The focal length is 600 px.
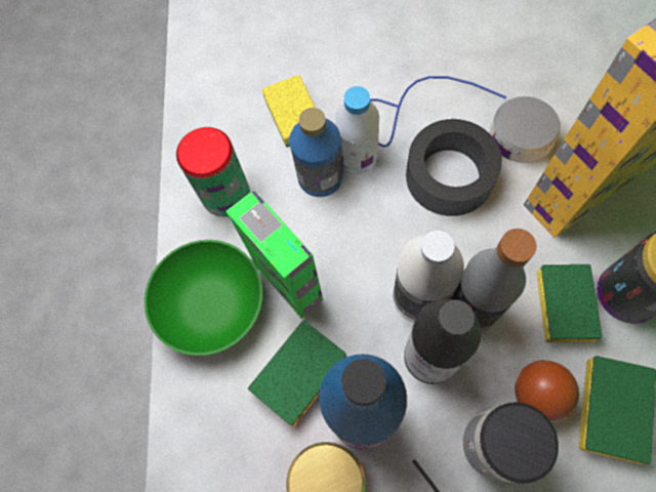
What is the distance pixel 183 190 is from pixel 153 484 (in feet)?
1.200

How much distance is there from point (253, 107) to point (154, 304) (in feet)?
1.019

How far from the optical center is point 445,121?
0.756 meters

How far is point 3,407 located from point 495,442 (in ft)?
3.951

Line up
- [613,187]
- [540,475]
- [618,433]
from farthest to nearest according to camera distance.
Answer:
[613,187] > [618,433] > [540,475]

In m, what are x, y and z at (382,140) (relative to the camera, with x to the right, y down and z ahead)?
(0.074, -0.142, 0.806)

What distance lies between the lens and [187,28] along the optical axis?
0.889 meters

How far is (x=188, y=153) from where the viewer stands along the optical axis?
67.6cm

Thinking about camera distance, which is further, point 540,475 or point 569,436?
point 569,436

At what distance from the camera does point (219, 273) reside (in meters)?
0.747

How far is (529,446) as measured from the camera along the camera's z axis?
1.842 ft

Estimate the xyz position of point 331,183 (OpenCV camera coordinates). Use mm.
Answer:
(5, -79, 755)

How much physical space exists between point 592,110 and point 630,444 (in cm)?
35.6

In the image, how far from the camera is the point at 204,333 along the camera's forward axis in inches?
28.45

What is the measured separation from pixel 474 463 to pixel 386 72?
20.76 inches

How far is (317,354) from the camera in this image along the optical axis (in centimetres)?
68.5

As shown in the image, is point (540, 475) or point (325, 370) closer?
point (540, 475)

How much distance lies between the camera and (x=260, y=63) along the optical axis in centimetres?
86.0

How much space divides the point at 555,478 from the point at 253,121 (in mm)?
581

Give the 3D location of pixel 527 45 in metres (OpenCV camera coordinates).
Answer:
(0.284, -0.285, 0.846)

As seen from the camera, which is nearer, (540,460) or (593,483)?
(540,460)

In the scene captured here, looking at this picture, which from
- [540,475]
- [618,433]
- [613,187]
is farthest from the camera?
[613,187]

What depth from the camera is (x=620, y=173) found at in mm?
633
